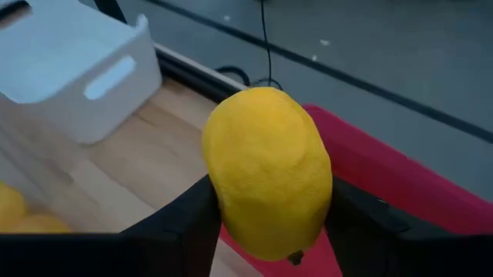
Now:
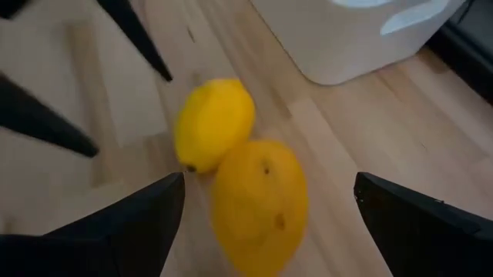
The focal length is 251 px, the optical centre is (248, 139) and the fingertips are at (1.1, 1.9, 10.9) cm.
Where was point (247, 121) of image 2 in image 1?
[16, 207]
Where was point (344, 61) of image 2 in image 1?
[89, 124]
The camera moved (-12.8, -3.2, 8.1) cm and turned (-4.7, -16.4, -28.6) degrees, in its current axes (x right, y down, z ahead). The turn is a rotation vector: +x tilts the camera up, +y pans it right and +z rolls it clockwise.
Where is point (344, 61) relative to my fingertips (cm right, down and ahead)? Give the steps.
In image 1: (89, 124)
Lens distortion: small
Corrected for the turn = (89, 124) rotated by (4.7, 16.4, 28.6) degrees = (200, 56)
Disparity in x = 200 − 344 = -144 px
Pixels from centre = 200 − 248 = -48 px
Depth = (focal length × move right − pixels from centre × move ahead) / disparity = (251 × (-12.8) − (-48) × 8.1) / (-144) = (-3212.8 − (-388.8)) / (-144) = -2824 / (-144) = 19.6 cm
Right of the camera = (x − centre x) × depth / focal length = (344 − 248) × 19.6 / 251 = 7.5 cm
Down from the camera = (y − centre y) × depth / focal length = (61 − 139) × 19.6 / 251 = -6.1 cm
Offset = (right, down, depth) − fingertips = (7.5, -6.1, 19.6) − (1.1, 1.9, 10.9) = (6.4, -8.0, 8.7) cm
Between the fingers? no
